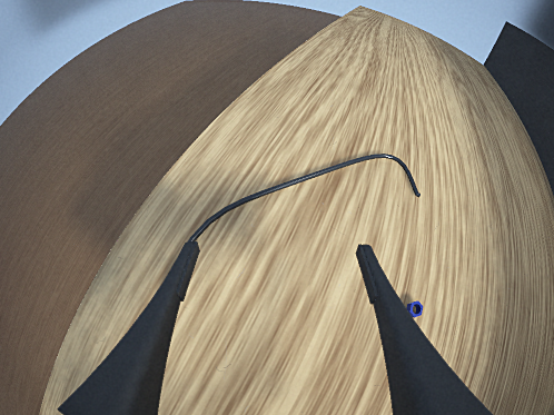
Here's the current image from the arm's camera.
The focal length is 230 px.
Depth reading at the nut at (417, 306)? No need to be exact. 0.16 metres
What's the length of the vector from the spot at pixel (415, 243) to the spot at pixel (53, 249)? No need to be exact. 1.56 metres
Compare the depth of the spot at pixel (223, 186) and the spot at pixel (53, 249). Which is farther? the spot at pixel (53, 249)
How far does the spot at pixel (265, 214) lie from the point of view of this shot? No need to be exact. 0.19 metres
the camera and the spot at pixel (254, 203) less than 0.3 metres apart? yes
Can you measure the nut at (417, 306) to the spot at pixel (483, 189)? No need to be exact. 0.21 metres
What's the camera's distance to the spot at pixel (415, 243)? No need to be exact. 0.19 metres
